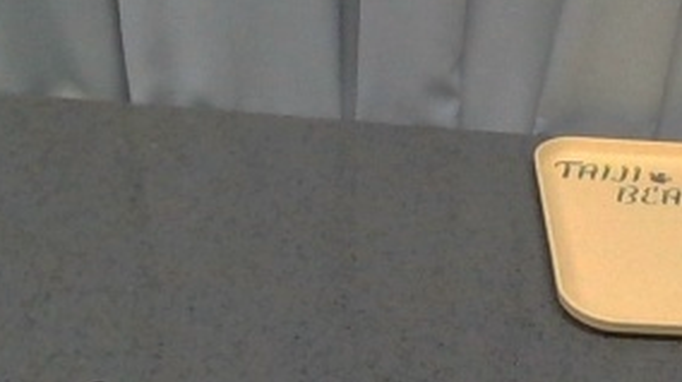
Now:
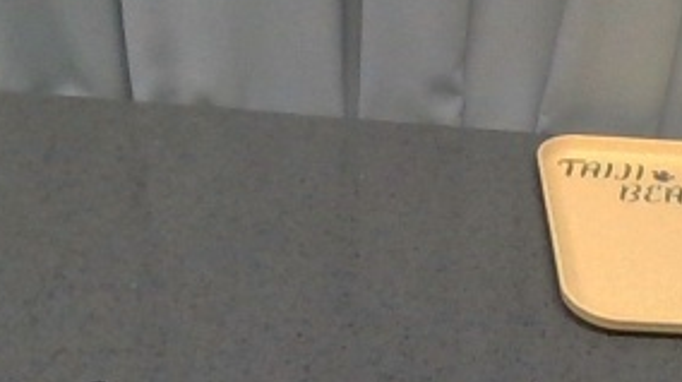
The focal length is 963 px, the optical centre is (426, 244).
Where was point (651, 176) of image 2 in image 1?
[649, 178]
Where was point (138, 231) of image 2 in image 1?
[135, 234]
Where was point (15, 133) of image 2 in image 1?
[13, 135]
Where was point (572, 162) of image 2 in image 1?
[569, 164]
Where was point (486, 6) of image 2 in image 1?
[482, 8]
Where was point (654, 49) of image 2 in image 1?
[650, 51]
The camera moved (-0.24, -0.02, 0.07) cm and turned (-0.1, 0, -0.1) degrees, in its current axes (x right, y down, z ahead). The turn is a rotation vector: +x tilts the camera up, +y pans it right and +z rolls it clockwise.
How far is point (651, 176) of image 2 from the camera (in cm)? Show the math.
Same point in image 1: (649, 178)
Lens distortion: small
Corrected for the turn = (649, 178) rotated by (0.1, 0, 0.1) degrees = (649, 177)
Shift in x = 649 − 651 = -2 px, too small to triangulate
Estimated depth ≈ 71.8 cm
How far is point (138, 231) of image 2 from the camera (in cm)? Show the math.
Same point in image 1: (135, 234)
Lens distortion: small
Corrected for the turn = (135, 234) rotated by (0.1, 0, 0.1) degrees = (135, 232)
Shift in x = 135 − 138 = -3 px, too small to triangulate
Estimated depth ≈ 62.2 cm
